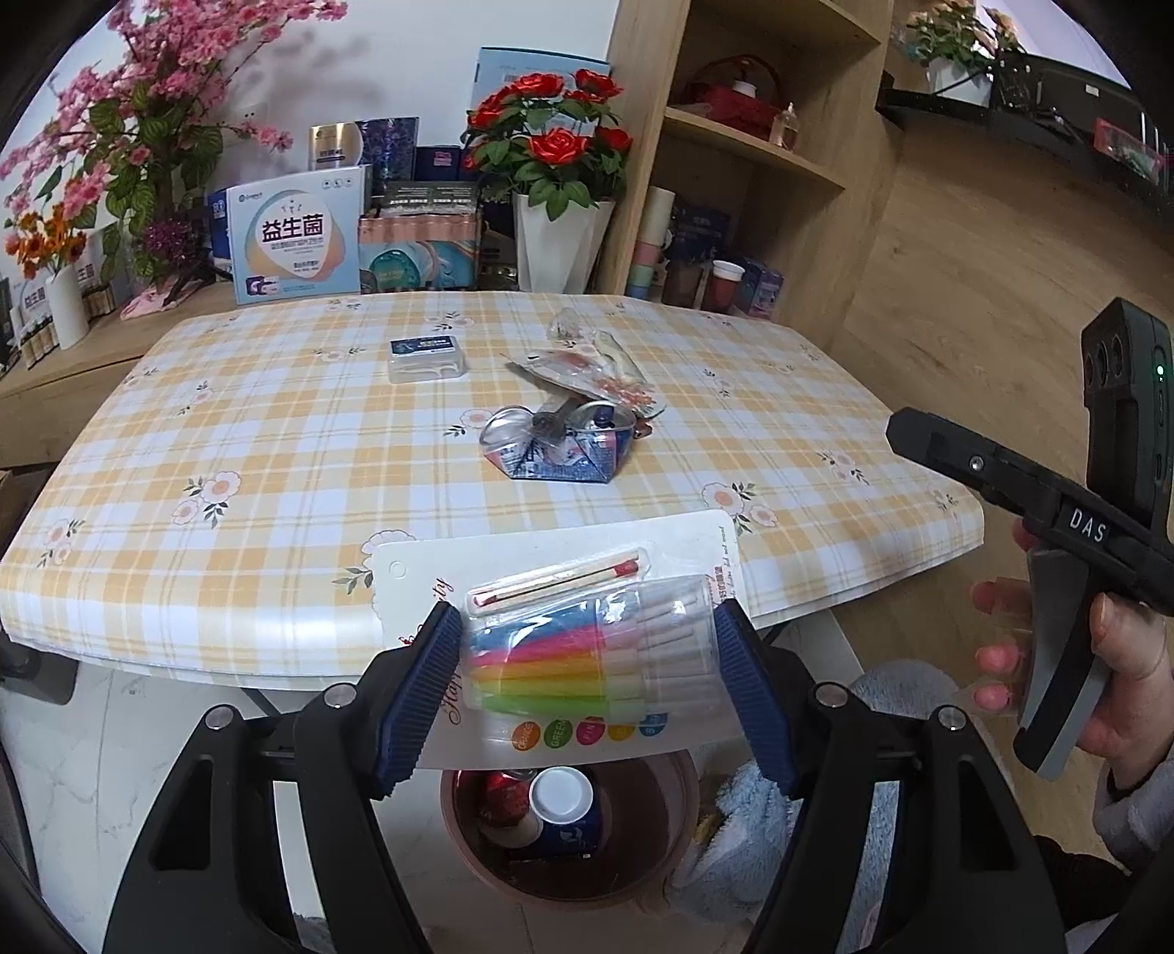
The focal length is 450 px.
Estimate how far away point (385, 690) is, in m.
0.07
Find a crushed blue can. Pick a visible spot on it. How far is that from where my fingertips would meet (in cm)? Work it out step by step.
Where the fingertips would meet: at (583, 605), depth ≈ 13.1 cm
Crushed blue can: at (596, 435), depth ≈ 35.3 cm
Ahead = object depth − fingertip depth = 35.3 − 13.1 = 22.2 cm
Right of the fingertips ≈ 1.0 cm
Down from the fingertips ≈ -7.6 cm
Distance = √(ahead² + right² + down²) = √(22.2² + 1.0² + (-7.6)²) = 23.5 cm
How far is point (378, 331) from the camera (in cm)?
50.7
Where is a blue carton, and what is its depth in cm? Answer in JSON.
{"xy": [291, 227], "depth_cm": 55.9}
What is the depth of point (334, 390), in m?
0.40
